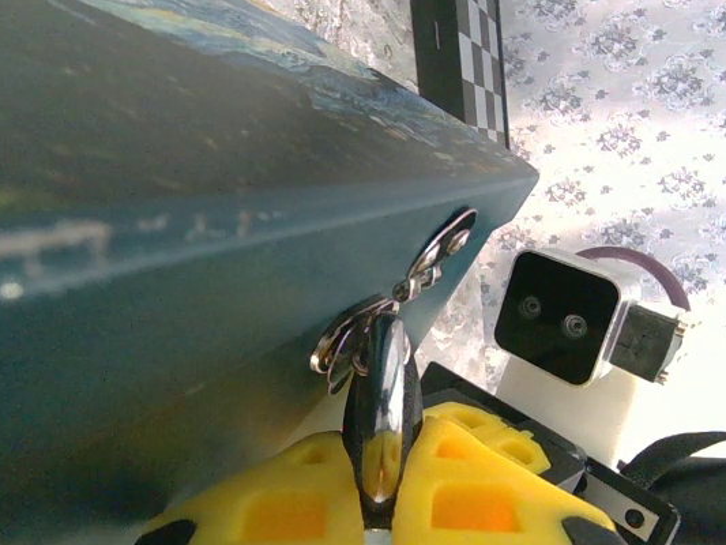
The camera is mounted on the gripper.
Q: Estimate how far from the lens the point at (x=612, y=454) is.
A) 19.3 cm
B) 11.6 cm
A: A
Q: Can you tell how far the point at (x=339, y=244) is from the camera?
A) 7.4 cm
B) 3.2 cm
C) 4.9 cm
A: A
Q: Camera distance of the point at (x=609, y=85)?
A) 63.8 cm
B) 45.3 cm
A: A
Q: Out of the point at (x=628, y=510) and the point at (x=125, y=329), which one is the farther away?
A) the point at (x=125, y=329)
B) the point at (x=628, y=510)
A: B
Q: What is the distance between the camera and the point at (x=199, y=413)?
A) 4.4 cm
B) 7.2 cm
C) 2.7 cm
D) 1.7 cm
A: B
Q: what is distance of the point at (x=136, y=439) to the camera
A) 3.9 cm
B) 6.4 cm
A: B
